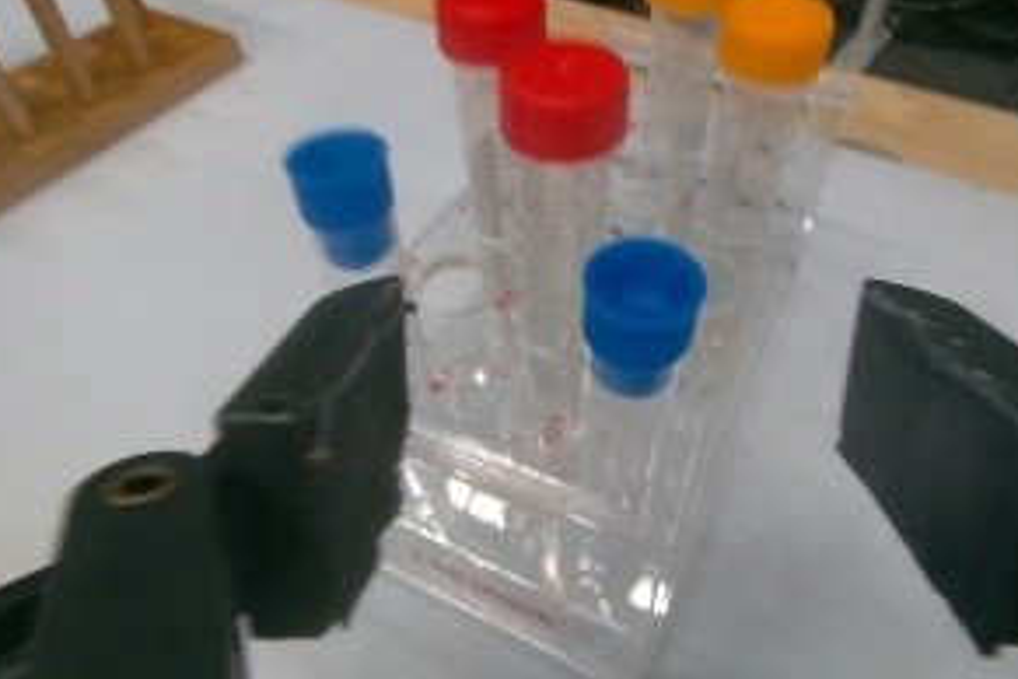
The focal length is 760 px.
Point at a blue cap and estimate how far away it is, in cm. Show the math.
Pixel: (641, 274)
Endpoints: (645, 239), (645, 393)
Size in the image = 393 - 239 = 154 px
Physical size ~ 2.2 cm
Distance from the camera = focal length * physical size / size in the image = 760 * 2.2 / 154 = 10.9 cm
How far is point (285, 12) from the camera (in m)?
0.412
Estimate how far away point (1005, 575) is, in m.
0.070
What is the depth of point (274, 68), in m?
0.371
